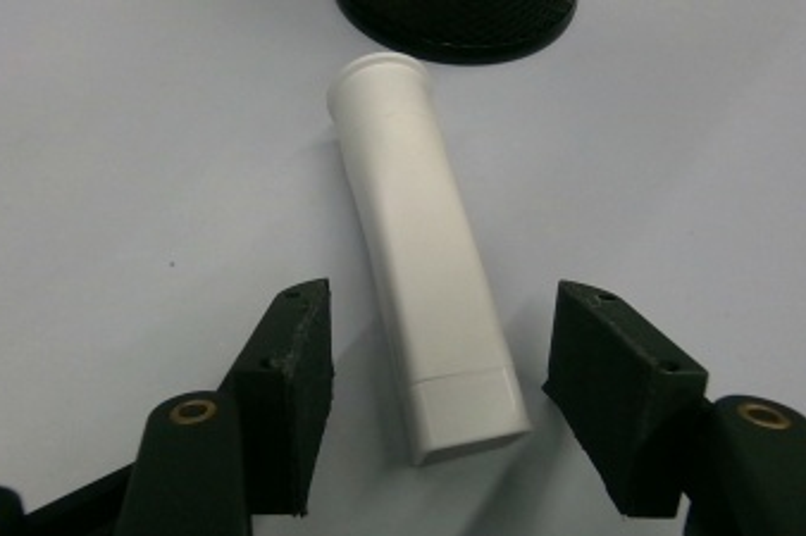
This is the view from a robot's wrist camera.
[request] Compared to 0.04 meters, is the white tube wider?
[reply] No
[request] Please report the distance between the lens and the white tube. Give it in m. Digits only.
[reply] 0.094
